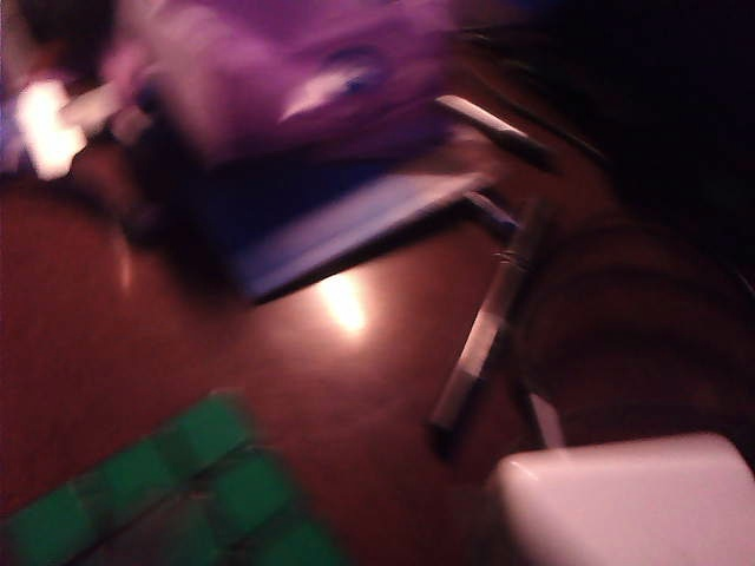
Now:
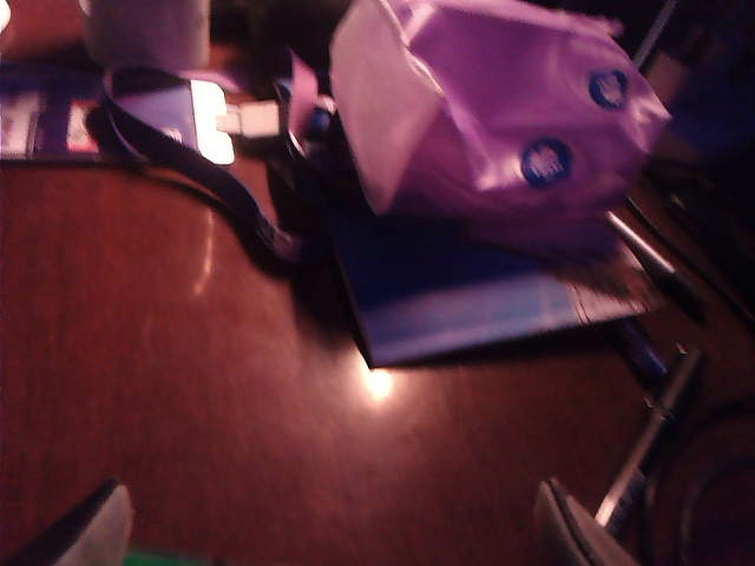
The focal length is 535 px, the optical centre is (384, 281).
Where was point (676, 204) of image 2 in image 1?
[522, 69]
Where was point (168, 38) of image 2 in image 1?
out of view
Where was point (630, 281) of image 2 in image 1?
[475, 154]
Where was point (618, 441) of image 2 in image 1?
[480, 297]
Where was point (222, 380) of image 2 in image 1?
[114, 352]
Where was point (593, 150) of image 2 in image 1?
[399, 44]
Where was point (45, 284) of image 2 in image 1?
out of view
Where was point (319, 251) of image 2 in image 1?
[179, 214]
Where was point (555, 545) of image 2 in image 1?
on the gripper
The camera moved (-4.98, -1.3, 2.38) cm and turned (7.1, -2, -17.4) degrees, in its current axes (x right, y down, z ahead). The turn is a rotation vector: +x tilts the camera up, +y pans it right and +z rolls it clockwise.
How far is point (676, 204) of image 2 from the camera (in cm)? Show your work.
In image 1: (522, 69)
Lens distortion: small
Corrected for the turn = (522, 69) rotated by (-7.1, 2, 17.4) degrees = (583, 191)
Shift in x = 583 - 676 = -93 px
Pixels from centre = 583 - 384 = 199 px
Depth = (focal length * move right - pixels from centre * move ahead) / shift = (535 * (-4.98) - 199 * 2.38) / (-93) = (-2664.3 - 473.62) / (-93) = -3137.92 / (-93) = 33.7 cm
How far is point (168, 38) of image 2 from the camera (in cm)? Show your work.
In image 1: out of view, so can't triangulate
Estimated depth ≈ 28.4 cm
